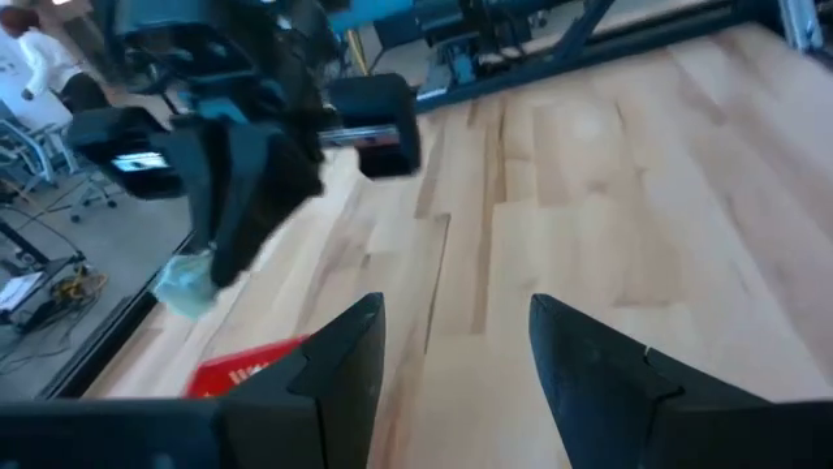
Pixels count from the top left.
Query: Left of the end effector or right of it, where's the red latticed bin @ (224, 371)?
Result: left
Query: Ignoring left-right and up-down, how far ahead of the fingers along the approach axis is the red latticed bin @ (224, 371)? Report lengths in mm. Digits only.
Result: 149
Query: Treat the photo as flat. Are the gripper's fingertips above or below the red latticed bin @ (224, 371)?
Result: above
